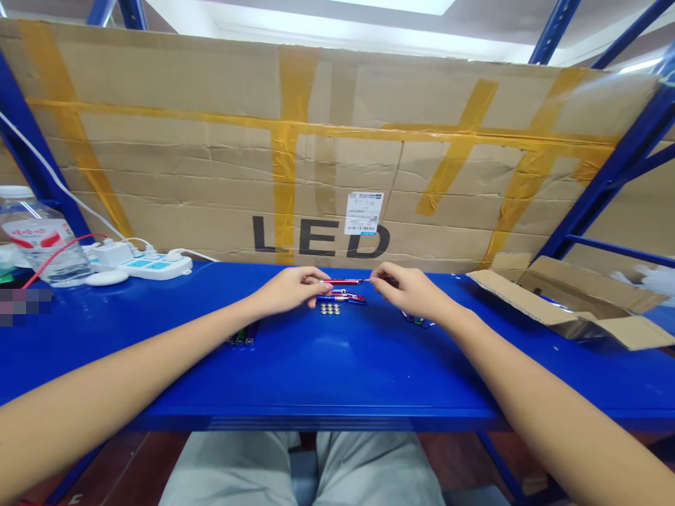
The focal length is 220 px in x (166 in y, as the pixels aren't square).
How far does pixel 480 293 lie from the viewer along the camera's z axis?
530 mm

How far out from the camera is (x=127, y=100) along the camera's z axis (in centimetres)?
36.6

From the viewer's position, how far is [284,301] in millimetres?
297

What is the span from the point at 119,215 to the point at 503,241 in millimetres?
919

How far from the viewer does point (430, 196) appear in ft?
1.596

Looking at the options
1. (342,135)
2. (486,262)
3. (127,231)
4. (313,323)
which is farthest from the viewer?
(486,262)

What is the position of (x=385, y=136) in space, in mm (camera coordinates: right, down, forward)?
(90, -290, 425)

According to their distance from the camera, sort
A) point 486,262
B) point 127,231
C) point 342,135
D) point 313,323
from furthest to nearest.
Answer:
point 486,262 → point 127,231 → point 342,135 → point 313,323

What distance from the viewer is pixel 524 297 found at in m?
0.425

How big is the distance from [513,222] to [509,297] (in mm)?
260

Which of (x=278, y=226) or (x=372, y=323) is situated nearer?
(x=372, y=323)

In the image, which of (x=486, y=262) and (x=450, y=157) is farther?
(x=486, y=262)

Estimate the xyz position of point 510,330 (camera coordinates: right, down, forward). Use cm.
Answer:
(30.6, 18.3, 40.6)

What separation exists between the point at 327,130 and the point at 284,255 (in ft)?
1.204

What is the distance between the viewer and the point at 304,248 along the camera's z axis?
558mm

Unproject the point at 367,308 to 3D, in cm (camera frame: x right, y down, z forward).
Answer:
(5.5, 13.7, 41.8)

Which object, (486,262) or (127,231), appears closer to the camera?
(127,231)

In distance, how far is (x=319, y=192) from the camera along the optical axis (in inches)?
18.78

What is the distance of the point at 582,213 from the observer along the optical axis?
20.78 inches

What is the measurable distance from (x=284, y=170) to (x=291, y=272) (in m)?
0.287

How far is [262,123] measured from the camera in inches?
15.81

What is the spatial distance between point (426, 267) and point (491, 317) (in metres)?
0.210

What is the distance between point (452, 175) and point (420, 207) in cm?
9.8
